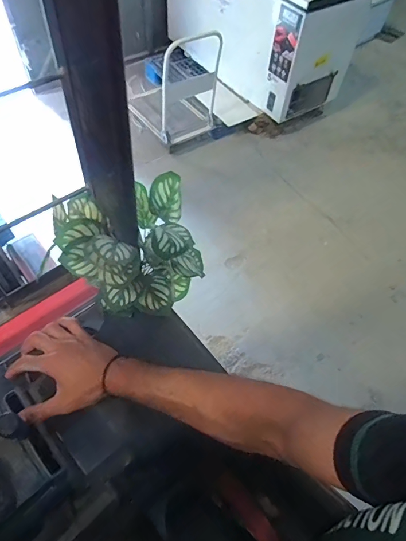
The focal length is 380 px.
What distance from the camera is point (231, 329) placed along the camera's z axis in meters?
2.206

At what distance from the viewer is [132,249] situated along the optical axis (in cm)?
55.2

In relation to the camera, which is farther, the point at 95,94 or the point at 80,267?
the point at 80,267

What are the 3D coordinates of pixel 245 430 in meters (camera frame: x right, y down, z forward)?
(0.049, 0.186, 0.437)

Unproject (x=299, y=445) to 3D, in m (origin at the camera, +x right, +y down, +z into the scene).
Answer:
(0.101, 0.184, 0.395)

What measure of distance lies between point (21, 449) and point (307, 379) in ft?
5.985

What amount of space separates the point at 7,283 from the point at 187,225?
1145 mm

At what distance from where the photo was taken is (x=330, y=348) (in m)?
2.245

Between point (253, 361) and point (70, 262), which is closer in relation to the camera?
point (70, 262)

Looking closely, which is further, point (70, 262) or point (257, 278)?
point (257, 278)

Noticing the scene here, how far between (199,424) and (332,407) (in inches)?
6.32

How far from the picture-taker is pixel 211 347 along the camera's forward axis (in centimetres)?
216.7

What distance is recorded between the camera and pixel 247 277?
2.413 m

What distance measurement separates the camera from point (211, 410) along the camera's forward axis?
44.9cm

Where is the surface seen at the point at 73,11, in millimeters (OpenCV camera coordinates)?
(-114, -228, 330)

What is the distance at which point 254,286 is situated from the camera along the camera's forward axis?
2397mm

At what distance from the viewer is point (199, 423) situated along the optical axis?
0.463m

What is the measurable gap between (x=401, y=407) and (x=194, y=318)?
1247 millimetres

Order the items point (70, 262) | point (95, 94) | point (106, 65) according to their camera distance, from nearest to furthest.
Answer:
point (106, 65), point (95, 94), point (70, 262)

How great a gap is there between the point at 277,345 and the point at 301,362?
6.34 inches

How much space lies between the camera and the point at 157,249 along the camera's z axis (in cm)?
50.7

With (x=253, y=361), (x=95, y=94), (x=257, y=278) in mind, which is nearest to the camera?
(x=95, y=94)

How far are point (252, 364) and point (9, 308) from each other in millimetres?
1671
